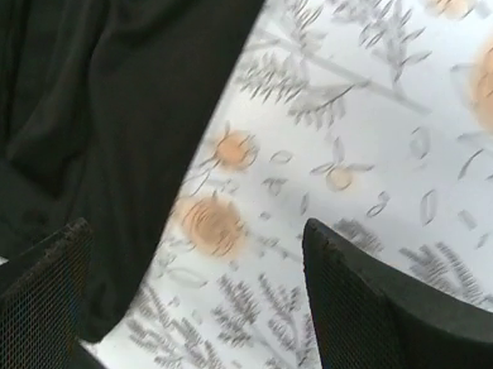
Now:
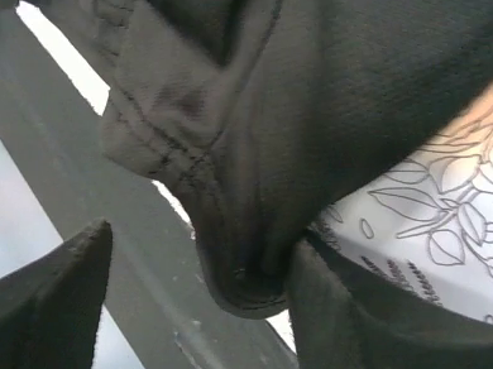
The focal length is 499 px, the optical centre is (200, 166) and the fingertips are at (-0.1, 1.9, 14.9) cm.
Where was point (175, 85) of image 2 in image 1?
[32, 210]
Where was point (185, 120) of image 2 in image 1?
[40, 230]
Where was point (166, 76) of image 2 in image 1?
[26, 206]
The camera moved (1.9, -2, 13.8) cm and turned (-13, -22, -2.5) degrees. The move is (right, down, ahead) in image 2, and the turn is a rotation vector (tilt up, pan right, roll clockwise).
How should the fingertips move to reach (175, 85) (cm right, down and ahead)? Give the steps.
Same point in image 1: (32, 210)
Lens distortion: too large to triangulate
Depth by eye: about 14.5 cm
Right of the camera = (x - centre x) * depth / focal length = (175 - 200) * 14.5 / 499 = -0.7 cm
Down from the camera = (y - centre y) * depth / focal length = (85 - 166) * 14.5 / 499 = -2.4 cm
Offset = (right, down, depth) - fingertips = (-0.7, -2.4, 14.5) - (-0.1, 1.9, 14.9) = (-0.6, -4.3, -0.4) cm
Between the fingers? no
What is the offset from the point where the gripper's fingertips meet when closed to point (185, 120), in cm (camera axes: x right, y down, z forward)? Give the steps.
Same point in image 1: (40, 230)
Lens distortion: too large to triangulate
Depth by eye: about 14.4 cm
Right of the camera = (x - centre x) * depth / focal length = (185 - 200) * 14.4 / 499 = -0.4 cm
Down from the camera = (y - centre y) * depth / focal length = (120 - 166) * 14.4 / 499 = -1.3 cm
Offset = (right, down, depth) - fingertips = (-0.4, -1.3, 14.4) - (-0.1, 1.9, 14.9) = (-0.3, -3.2, -0.5) cm
Between the fingers? no
